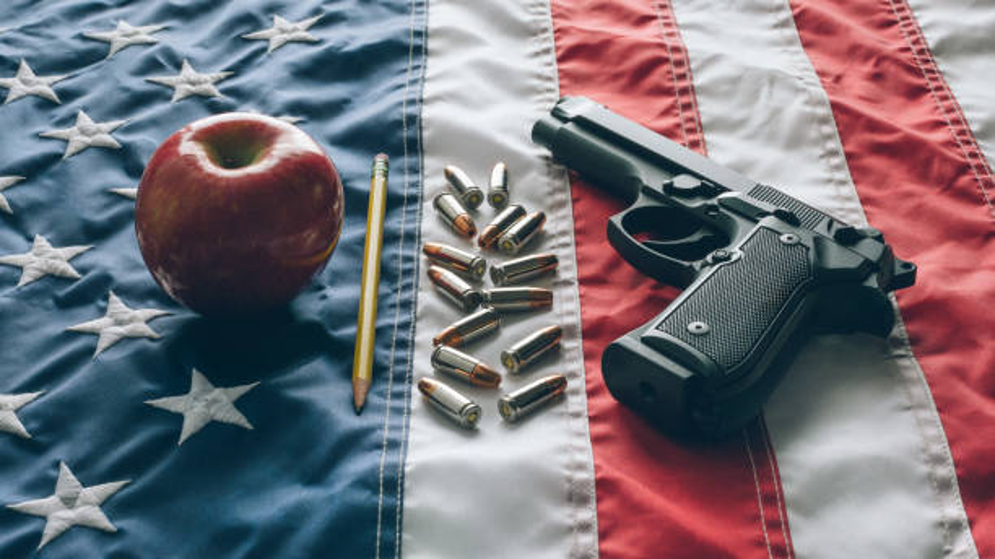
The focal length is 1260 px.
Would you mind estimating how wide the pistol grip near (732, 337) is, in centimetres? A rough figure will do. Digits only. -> 5
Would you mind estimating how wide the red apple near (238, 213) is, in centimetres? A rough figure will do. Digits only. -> 8
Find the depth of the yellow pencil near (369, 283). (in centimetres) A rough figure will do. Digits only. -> 53
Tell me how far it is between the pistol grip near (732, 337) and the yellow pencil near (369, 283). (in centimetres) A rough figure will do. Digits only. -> 16
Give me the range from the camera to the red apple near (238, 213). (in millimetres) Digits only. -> 476
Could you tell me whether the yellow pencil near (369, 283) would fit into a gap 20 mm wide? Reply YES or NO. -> YES
